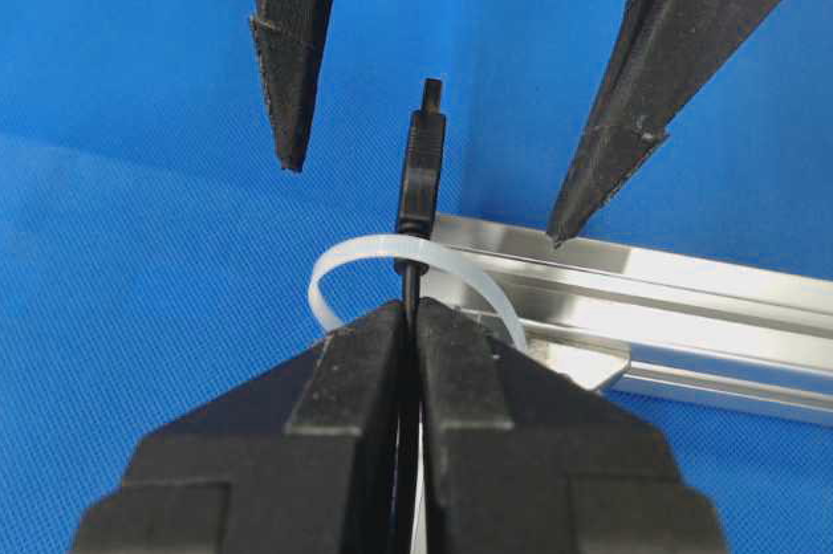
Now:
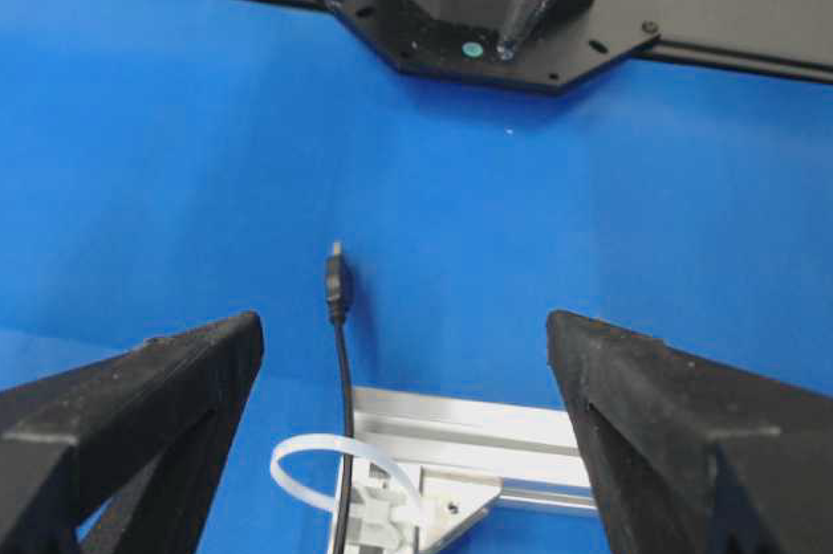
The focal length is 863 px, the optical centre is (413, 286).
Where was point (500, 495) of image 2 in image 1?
[625, 371]
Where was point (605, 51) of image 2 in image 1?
out of view
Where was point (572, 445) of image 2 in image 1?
[735, 308]
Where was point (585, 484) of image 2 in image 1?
[755, 361]
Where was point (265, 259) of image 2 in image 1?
hidden
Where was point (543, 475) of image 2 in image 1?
[694, 345]
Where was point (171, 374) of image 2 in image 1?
on the gripper
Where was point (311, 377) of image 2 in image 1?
[359, 208]
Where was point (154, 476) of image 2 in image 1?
on the gripper
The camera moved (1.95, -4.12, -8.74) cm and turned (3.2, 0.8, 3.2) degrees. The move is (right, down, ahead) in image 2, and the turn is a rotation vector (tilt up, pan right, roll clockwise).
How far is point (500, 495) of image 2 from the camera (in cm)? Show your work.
Match in image 1: (625, 371)
Lens distortion: small
Without the rotation = (625, 371) rotated by (-3.2, -0.8, -3.2) degrees = (619, 408)
Parallax in x = 619 − 500 = 119 px
Pixels from centre = 619 − 413 = 206 px
Depth = (focal length × move right − pixels from centre × move ahead) / parallax = (863 × 1.95 − 206 × (-8.74)) / 119 = (1682.85 − (-1800.44)) / 119 = 3483.29 / 119 = 29.3 cm
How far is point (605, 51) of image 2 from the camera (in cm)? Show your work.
Match in image 1: out of view, so can't triangulate
Depth ≈ 43.0 cm
